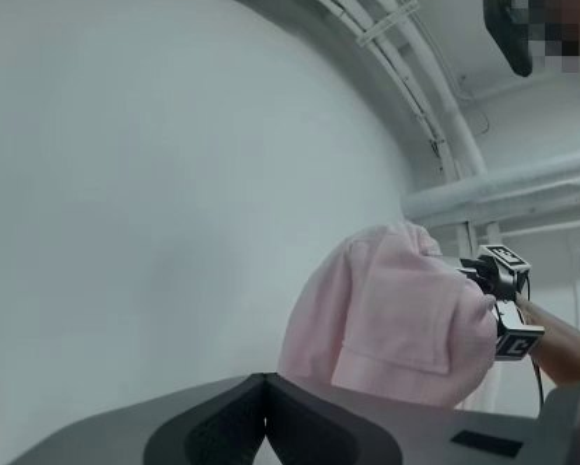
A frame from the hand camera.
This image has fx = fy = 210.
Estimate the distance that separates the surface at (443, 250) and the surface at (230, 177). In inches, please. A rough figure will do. Approximately 66 inches.
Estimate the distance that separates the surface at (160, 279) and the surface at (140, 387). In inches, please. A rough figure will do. Approximately 10 inches.
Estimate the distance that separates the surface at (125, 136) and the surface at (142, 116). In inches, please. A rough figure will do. Approximately 3 inches.
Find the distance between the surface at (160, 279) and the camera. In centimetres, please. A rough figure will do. Approximately 40 centimetres.
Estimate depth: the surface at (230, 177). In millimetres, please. Approximately 573 millimetres.
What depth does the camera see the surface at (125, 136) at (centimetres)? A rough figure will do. Approximately 41 centimetres.
